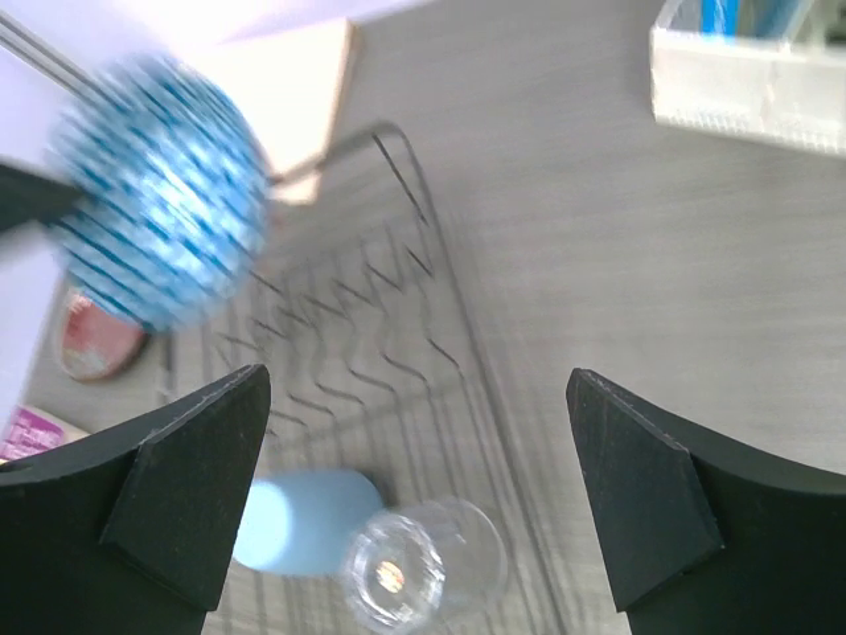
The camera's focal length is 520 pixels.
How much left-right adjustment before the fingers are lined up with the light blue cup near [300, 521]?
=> Left: 2.9 in
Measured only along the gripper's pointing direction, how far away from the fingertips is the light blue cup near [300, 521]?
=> 1.0 in
